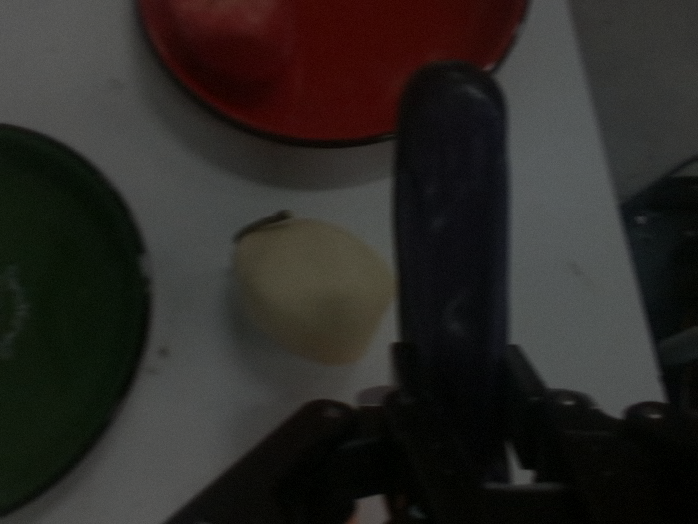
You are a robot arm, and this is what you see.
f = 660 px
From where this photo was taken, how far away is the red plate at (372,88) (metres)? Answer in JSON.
{"value_m": 0.412}

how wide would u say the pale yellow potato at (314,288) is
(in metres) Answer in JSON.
{"value_m": 0.088}

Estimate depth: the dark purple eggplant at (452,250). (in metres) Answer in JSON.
{"value_m": 0.171}

